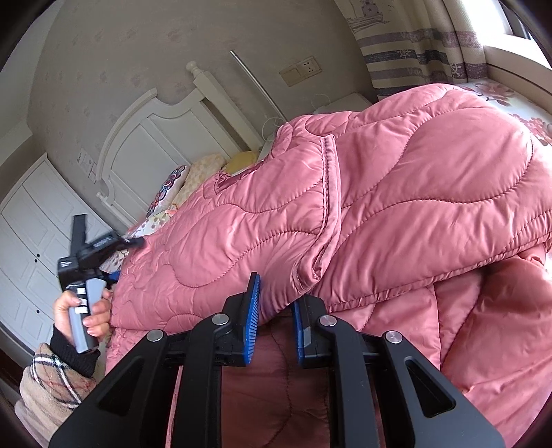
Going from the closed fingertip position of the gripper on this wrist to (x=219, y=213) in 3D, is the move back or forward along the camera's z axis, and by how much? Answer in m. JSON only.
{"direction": "forward", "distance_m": 0.054}

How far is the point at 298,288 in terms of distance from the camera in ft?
0.326

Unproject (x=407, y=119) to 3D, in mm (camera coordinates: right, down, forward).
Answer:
(94, -79, 117)

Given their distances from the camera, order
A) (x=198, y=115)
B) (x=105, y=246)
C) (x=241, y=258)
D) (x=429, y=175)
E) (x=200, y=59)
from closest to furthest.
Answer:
(x=429, y=175)
(x=241, y=258)
(x=105, y=246)
(x=200, y=59)
(x=198, y=115)

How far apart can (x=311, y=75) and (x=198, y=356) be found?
103.1 centimetres

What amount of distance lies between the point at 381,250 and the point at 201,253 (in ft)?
0.438

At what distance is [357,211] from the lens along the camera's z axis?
11.2 cm

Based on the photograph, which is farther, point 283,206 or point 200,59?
point 200,59

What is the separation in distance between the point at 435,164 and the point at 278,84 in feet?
3.165

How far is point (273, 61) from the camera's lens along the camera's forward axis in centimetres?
73.7

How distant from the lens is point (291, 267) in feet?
0.350

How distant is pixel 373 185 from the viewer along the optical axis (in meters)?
0.115

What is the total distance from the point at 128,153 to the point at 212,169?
0.723 m

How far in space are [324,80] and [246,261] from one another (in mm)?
966

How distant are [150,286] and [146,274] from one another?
0.130 feet

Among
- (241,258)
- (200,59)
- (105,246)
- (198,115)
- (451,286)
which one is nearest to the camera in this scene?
(451,286)

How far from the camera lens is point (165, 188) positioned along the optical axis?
0.930m

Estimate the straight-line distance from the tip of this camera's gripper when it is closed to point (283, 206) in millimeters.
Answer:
53

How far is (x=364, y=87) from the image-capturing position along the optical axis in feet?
2.478

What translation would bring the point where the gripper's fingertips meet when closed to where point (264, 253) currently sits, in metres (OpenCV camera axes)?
(-0.009, -0.021, 0.001)

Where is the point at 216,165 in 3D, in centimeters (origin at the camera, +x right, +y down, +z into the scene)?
(-30.4, -32.0, 102.3)

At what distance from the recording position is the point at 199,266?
15.9 cm

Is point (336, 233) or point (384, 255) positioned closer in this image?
point (384, 255)

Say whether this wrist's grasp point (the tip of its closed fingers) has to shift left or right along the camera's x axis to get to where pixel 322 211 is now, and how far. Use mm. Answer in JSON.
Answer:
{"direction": "right", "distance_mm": 25}

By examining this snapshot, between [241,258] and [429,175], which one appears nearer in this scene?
[429,175]

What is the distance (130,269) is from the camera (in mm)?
272

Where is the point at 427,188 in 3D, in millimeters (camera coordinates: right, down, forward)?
(77, -20, 87)
